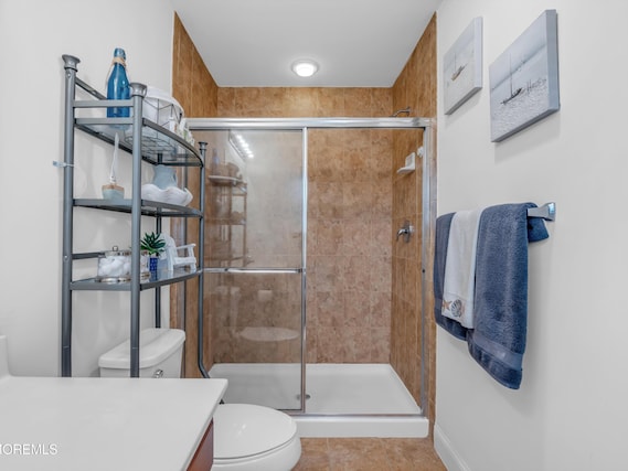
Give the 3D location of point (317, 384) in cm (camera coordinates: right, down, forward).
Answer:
(2, 114, 272)

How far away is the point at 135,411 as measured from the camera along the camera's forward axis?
752 millimetres

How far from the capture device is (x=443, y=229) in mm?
1716

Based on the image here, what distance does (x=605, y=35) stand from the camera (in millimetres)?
916

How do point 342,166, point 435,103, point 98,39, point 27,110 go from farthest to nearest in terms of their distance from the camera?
point 342,166
point 435,103
point 98,39
point 27,110

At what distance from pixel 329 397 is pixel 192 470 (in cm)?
195

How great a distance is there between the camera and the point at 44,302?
42.9 inches

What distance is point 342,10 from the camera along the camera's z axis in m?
2.05

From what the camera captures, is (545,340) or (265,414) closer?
(545,340)

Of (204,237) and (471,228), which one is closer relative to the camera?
(471,228)

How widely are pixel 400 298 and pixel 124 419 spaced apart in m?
2.34

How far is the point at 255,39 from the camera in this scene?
2.33 m

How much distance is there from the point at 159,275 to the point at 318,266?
180cm

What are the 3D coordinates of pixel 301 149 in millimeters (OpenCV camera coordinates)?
(-77, -529, 2190)

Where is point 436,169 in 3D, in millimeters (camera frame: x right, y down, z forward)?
(699, -379, 2073)

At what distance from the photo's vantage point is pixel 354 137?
306cm

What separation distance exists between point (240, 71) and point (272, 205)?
4.16 ft

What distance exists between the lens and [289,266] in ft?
7.33

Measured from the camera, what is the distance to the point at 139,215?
1.16 m

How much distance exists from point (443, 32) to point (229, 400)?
2.50 m

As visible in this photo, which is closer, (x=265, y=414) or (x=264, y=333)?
(x=265, y=414)

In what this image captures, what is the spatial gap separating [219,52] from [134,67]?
3.37ft

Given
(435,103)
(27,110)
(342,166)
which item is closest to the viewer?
(27,110)
